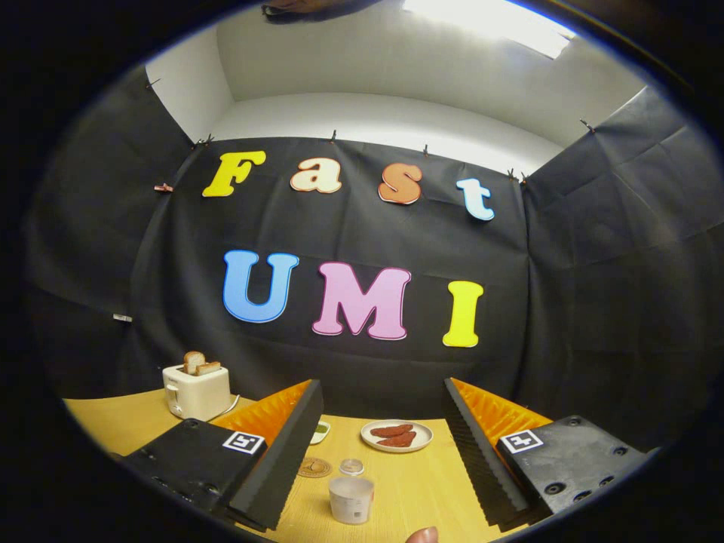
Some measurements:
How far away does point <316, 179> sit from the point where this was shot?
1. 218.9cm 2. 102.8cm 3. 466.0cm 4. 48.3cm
2.
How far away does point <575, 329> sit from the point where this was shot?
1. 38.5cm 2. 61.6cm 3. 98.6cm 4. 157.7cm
2.
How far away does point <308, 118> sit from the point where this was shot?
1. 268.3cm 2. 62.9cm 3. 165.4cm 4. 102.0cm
3.
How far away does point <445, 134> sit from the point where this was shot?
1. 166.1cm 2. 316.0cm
1.
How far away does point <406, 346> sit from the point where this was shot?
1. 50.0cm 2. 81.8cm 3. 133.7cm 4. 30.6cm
2.
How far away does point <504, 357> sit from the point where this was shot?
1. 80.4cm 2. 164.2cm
1.
